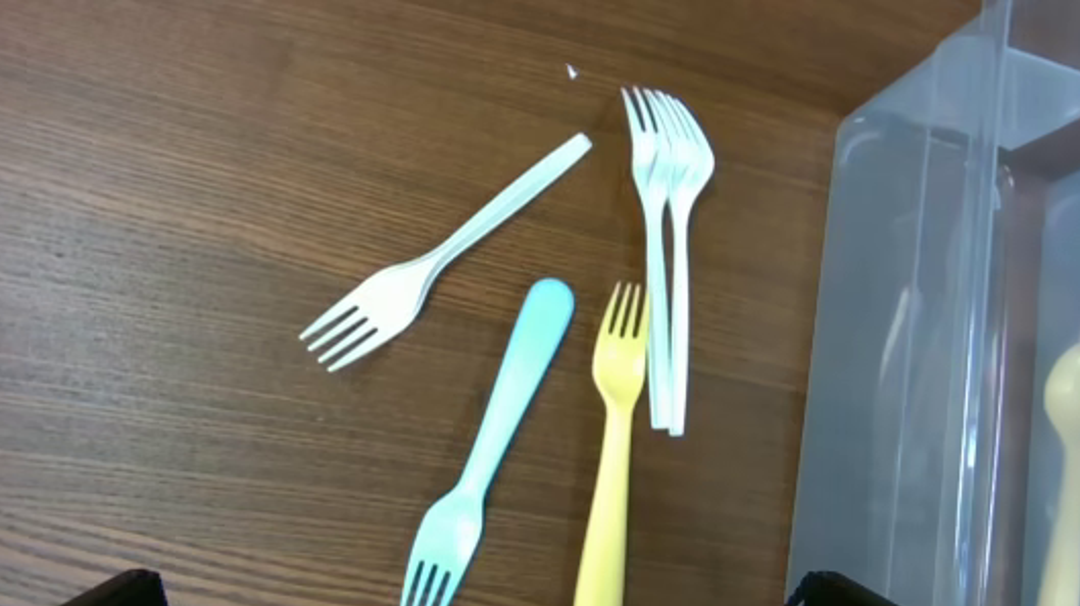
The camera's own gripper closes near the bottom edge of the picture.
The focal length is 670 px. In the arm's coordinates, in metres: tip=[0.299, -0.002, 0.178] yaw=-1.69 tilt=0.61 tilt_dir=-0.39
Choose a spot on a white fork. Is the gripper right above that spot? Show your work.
White fork: pixel (378, 307)
Spot straight below the gripper: (400, 505)
Gap right in the picture: about -0.012 m
Gap up in the picture: about 0.084 m
Picture right, in the arm's axes = (cos(yaw), sin(yaw)) = (cos(-1.69), sin(-1.69)) = (-0.119, -0.993)
Picture up, in the arm's axes = (-sin(yaw), cos(yaw)) = (0.993, -0.119)
Move = gap right * picture right + gap up * picture up = -0.012 * (-0.119, -0.993) + 0.084 * (0.993, -0.119) = (0.085, 0.002) m
Target = tip + move = (0.299, -0.002) + (0.085, 0.002) = (0.384, 0.000) m
Length of the move = sqrt(0.085^2 + 0.002^2) = 0.085 m
Lined up (within 0.02 m)? 0.085 >= 0.02, so no
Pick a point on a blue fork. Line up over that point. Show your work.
Blue fork: pixel (448, 539)
Spot straight below the gripper: (400, 505)
Gap right in the picture: about 0.020 m
Gap up in the picture: about -0.015 m
Picture right, in the arm's axes = (cos(yaw), sin(yaw)) = (cos(-1.69), sin(-1.69)) = (-0.119, -0.993)
Picture up, in the arm's axes = (-sin(yaw), cos(yaw)) = (0.993, -0.119)
Move = gap right * picture right + gap up * picture up = 0.020 * (-0.119, -0.993) + (-0.015) * (0.993, -0.119) = (-0.017, -0.018) m
Target = tip + move = (0.299, -0.002) + (-0.017, -0.018) = (0.282, -0.020) m
Length of the move = sqrt((-0.017)^2 + (-0.018)^2) = 0.025 m
Lined up to begin with (within 0.02 m)? 0.025 >= 0.02, so no
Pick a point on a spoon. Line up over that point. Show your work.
Spoon: pixel (1072, 386)
Spot straight below the gripper: (400, 505)
Gap right in the picture: about 0.361 m
Gap up in the picture: about 0.059 m
Picture right, in the arm's axes = (cos(yaw), sin(yaw)) = (cos(-1.69), sin(-1.69)) = (-0.119, -0.993)
Picture up, in the arm's axes = (-sin(yaw), cos(yaw)) = (0.993, -0.119)
Move = gap right * picture right + gap up * picture up = 0.361 * (-0.119, -0.993) + 0.059 * (0.993, -0.119) = (0.016, -0.365) m
Target = tip + move = (0.299, -0.002) + (0.016, -0.365) = (0.315, -0.367) m
Length of the move = sqrt(0.016^2 + (-0.365)^2) = 0.365 m
Lined up to begin with (within 0.02 m)? 0.365 >= 0.02, so no
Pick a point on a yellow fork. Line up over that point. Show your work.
Yellow fork: pixel (619, 345)
Spot straight below the gripper: (400, 505)
Gap right in the picture: about 0.098 m
Gap up in the picture: about 0.071 m
Picture right, in the arm's axes = (cos(yaw), sin(yaw)) = (cos(-1.69), sin(-1.69)) = (-0.119, -0.993)
Picture up, in the arm's axes = (-sin(yaw), cos(yaw)) = (0.993, -0.119)
Move = gap right * picture right + gap up * picture up = 0.098 * (-0.119, -0.993) + 0.071 * (0.993, -0.119) = (0.059, -0.106) m
Target = tip + move = (0.299, -0.002) + (0.059, -0.106) = (0.358, -0.108) m
Length of the move = sqrt(0.059^2 + (-0.106)^2) = 0.121 m
Lined up to begin with (within 0.02 m)? 0.121 >= 0.02, so no
